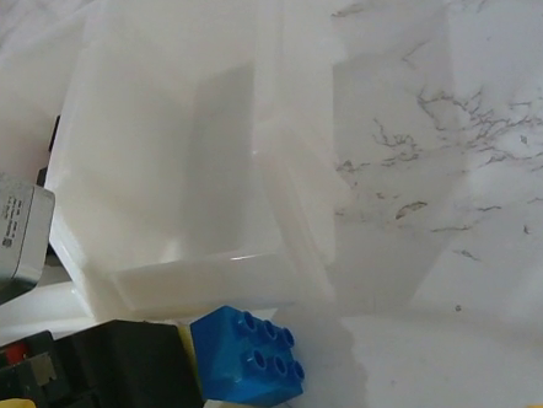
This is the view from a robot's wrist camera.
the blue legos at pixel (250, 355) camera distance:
183 mm.
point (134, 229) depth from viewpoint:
258 mm.
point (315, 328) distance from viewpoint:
217 mm.
